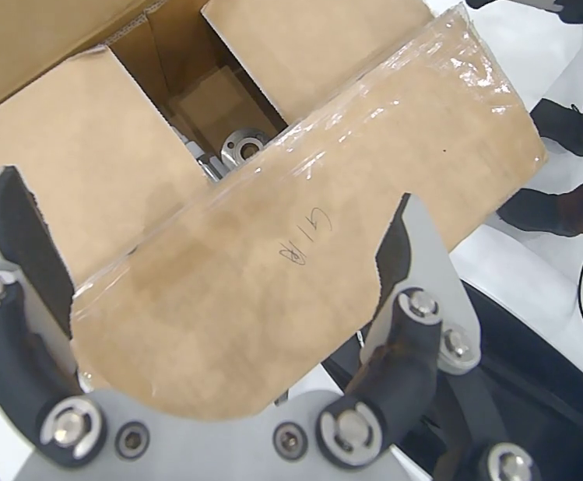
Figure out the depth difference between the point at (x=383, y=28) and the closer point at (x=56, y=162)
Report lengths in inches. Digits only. 2.3
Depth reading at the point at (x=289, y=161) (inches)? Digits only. 8.3
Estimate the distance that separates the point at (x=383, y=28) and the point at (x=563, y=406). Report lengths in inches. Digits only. 29.8
